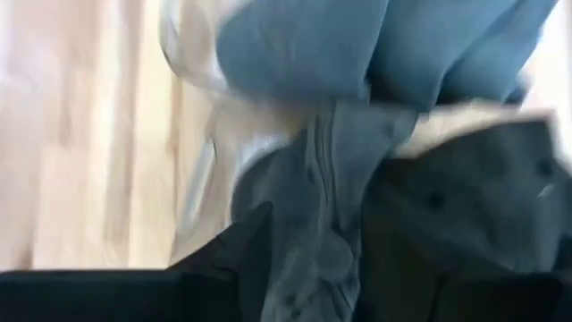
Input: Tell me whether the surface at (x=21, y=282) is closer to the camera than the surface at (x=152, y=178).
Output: Yes
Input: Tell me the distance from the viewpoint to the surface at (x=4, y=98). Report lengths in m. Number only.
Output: 0.296
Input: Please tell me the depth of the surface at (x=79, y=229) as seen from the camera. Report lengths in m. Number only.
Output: 0.293
